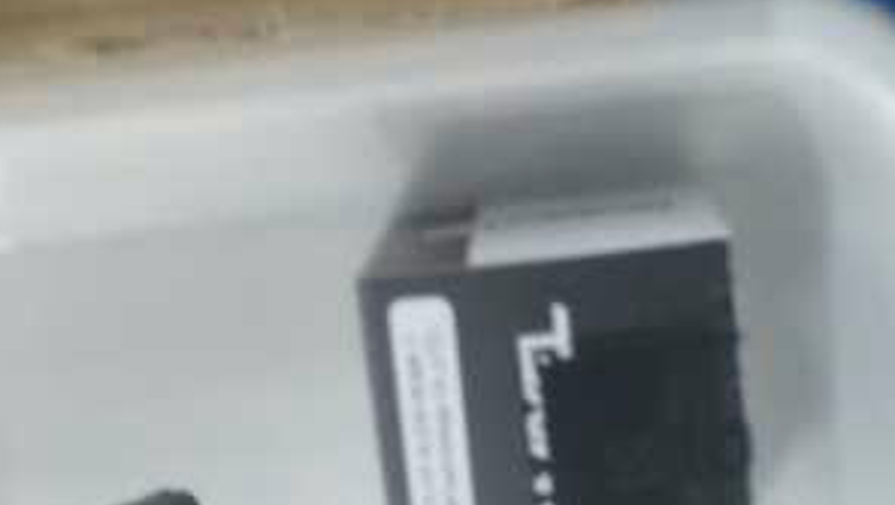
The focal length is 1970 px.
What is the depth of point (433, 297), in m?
0.245
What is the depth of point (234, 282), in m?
0.300
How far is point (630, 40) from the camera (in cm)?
25.0
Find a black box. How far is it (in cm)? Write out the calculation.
Pixel: (548, 343)
Edge pixels: (384, 462), (745, 422)
Apparent span = √((745 - 384)² + (462 - 422)²) = 363 px
True span ≈ 4.6 cm
Distance = focal length × true span / apparent span = 1970 × 4.6 / 363 = 25.0 cm
